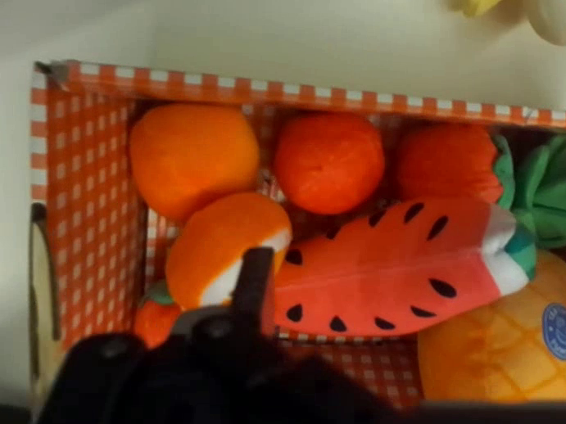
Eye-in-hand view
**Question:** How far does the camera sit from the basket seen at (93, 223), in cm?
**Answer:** 24 cm.

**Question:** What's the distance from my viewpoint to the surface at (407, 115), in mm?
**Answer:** 207 mm.

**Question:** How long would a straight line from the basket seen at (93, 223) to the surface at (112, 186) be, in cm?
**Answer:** 2 cm.

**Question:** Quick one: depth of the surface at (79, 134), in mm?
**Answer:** 218 mm.

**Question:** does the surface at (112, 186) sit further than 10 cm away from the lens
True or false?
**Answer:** True.

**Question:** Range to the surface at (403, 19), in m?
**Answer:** 0.29 m.

